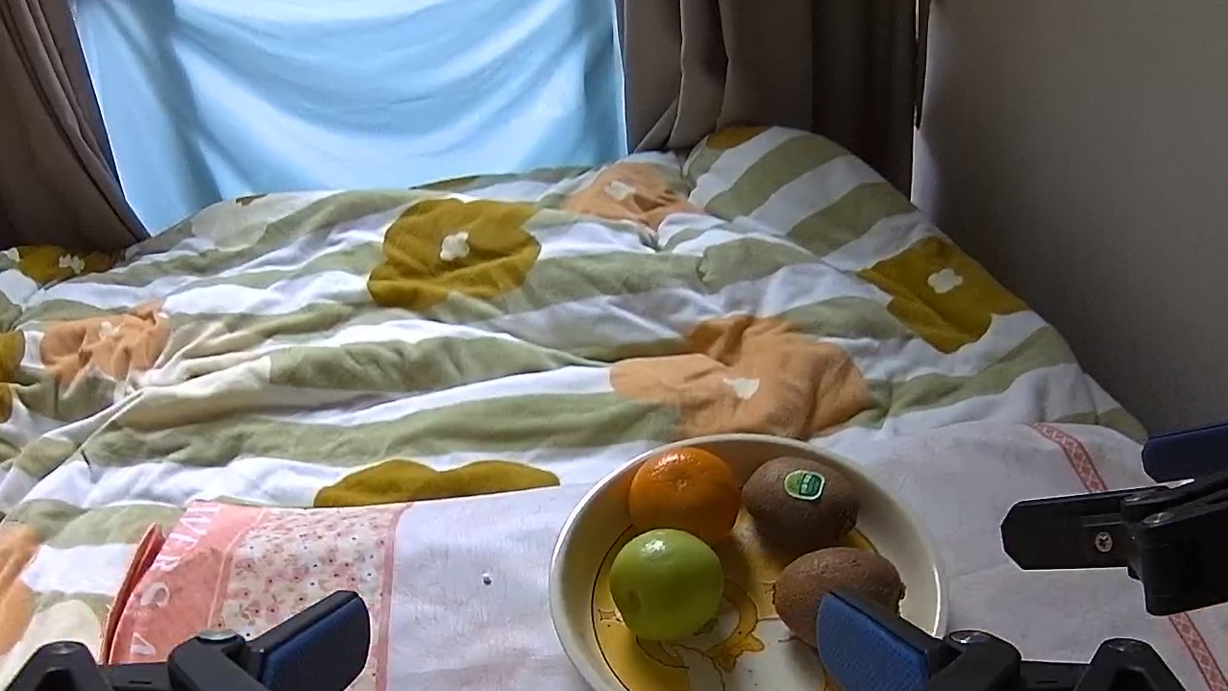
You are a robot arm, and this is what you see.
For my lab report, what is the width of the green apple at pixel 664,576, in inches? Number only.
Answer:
2.1
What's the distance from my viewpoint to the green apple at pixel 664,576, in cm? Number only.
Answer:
32.5
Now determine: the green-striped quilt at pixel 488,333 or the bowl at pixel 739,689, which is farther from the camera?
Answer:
green-striped quilt
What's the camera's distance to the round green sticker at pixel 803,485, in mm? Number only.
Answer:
368
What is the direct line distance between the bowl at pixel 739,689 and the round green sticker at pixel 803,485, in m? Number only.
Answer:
0.113
